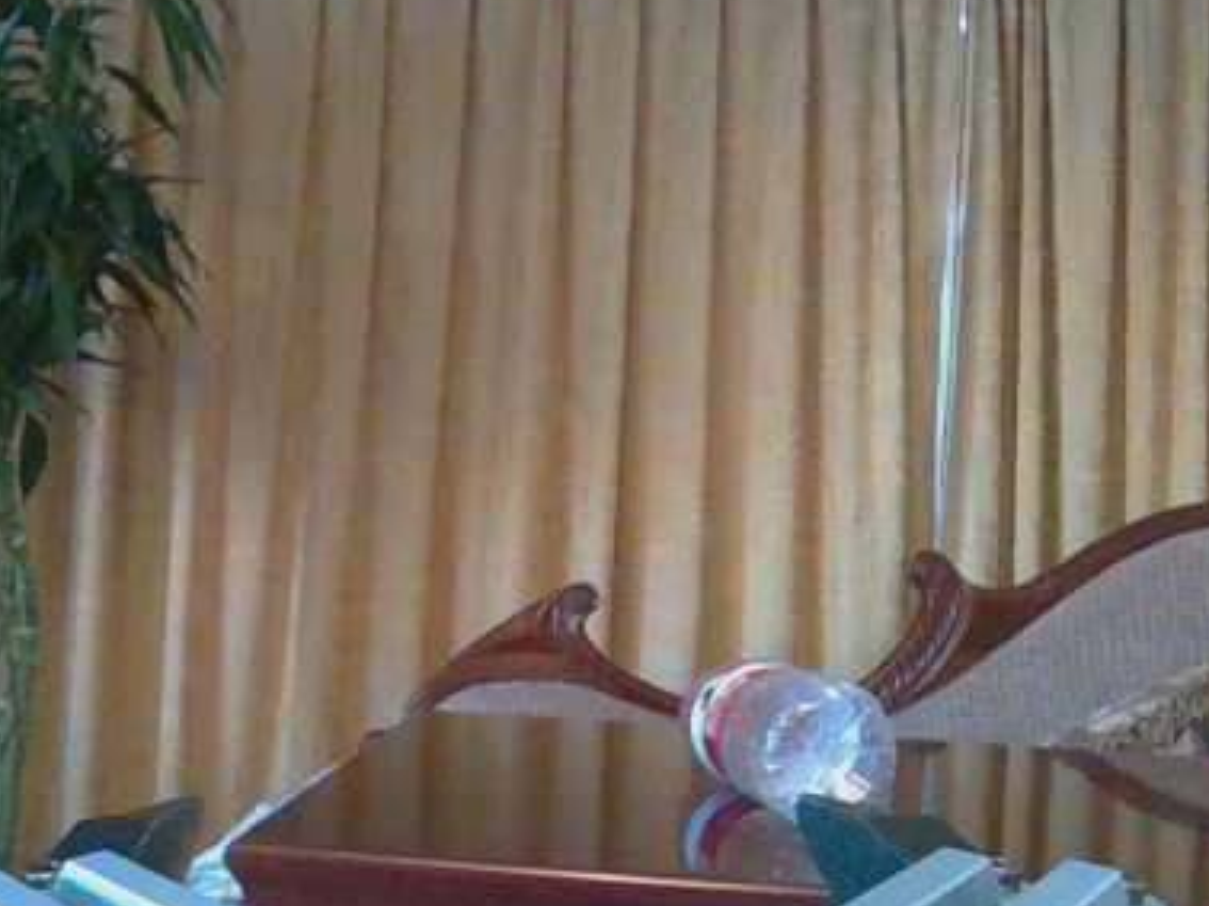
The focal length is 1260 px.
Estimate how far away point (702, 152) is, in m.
2.570
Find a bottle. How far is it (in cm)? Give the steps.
Location: (778, 734)
Edges: (692, 739), (893, 739)
Size in the image = 893 - 692 = 201 px
Actual size ~ 9.3 cm
Depth = focal length * actual size / size in the image = 1260 * 9.3 / 201 = 58.3 cm
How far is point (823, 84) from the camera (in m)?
2.554
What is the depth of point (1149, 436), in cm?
248.1
